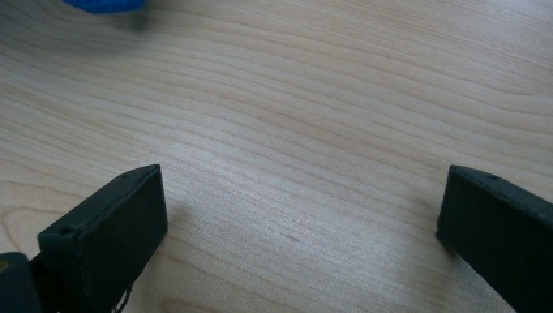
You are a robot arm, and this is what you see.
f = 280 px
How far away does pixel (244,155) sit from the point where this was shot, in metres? The camera is 0.109 metres from pixel (244,155).
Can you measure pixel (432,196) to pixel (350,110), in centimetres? Best guess: 4.5 centimetres.
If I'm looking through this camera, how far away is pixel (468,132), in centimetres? The depth is 11.3 centimetres.
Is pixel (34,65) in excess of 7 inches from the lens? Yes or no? no
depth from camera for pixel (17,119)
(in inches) It's 4.6 inches away.
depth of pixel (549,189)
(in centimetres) I'd say 10.2 centimetres.
